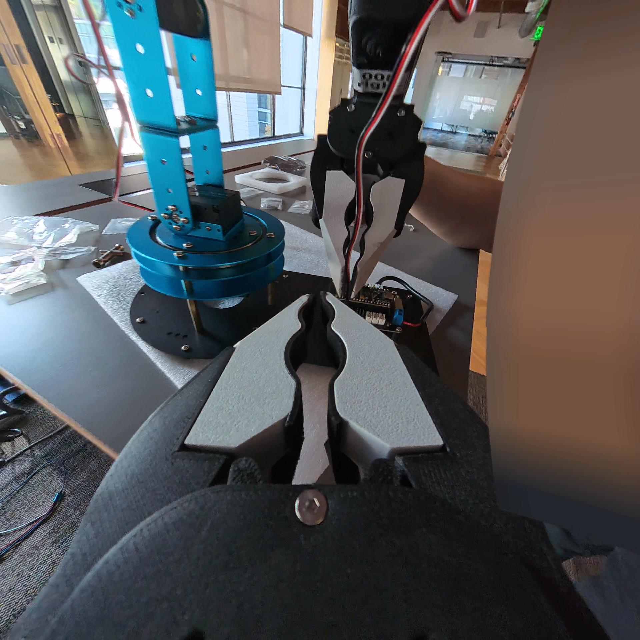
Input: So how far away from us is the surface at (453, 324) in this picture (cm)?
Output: 28.7 centimeters
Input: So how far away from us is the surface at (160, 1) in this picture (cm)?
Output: 13.0 centimeters
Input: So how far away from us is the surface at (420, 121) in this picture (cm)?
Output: 21.1 centimeters
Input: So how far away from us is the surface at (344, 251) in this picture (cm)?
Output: 21.8 centimeters
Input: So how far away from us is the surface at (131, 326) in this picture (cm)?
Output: 23.6 centimeters
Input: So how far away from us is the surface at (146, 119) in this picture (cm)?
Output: 15.3 centimeters
